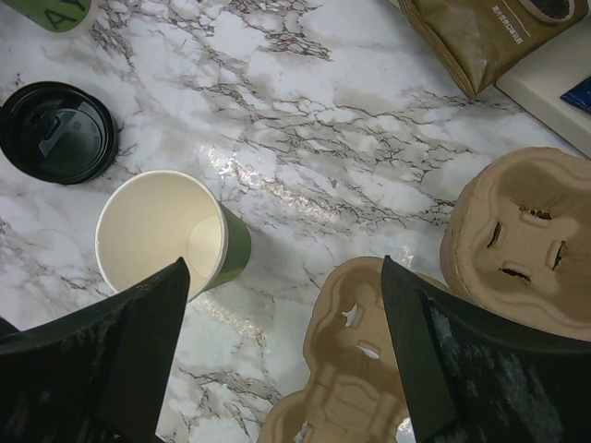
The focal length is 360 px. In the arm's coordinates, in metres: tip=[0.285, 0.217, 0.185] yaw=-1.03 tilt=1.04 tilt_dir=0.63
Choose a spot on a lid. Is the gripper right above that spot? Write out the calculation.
Lid: pixel (58, 133)
Where the gripper would land: (320, 277)
Gap right in the picture ~ -0.246 m
Gap up in the picture ~ 0.140 m
Picture right, in the arm's axes = (cos(yaw), sin(yaw)) = (cos(-1.03), sin(-1.03)) = (0.515, -0.857)
Picture up, in the arm's axes = (-sin(yaw), cos(yaw)) = (0.857, 0.515)
Move = gap right * picture right + gap up * picture up = -0.246 * (0.515, -0.857) + 0.140 * (0.857, 0.515) = (-0.007, 0.283) m
Target = tip + move = (0.285, 0.217) + (-0.007, 0.283) = (0.278, 0.500) m
Distance to move = sqrt((-0.007)**2 + 0.283**2) = 0.283 m
Lined up (within 0.02 m)? 0.283 >= 0.02, so no
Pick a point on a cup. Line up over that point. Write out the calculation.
Cup: pixel (166, 235)
Where the gripper would land: (320, 277)
Gap right in the picture ~ -0.122 m
Gap up in the picture ~ 0.035 m
Picture right, in the arm's axes = (cos(yaw), sin(yaw)) = (cos(-1.03), sin(-1.03)) = (0.515, -0.857)
Picture up, in the arm's axes = (-sin(yaw), cos(yaw)) = (0.857, 0.515)
Move = gap right * picture right + gap up * picture up = -0.122 * (0.515, -0.857) + 0.035 * (0.857, 0.515) = (-0.033, 0.123) m
Target = tip + move = (0.285, 0.217) + (-0.033, 0.123) = (0.252, 0.340) m
Distance to move = sqrt((-0.033)**2 + 0.123**2) = 0.127 m
Already lined up (within 0.02 m)? 0.127 >= 0.02, so no
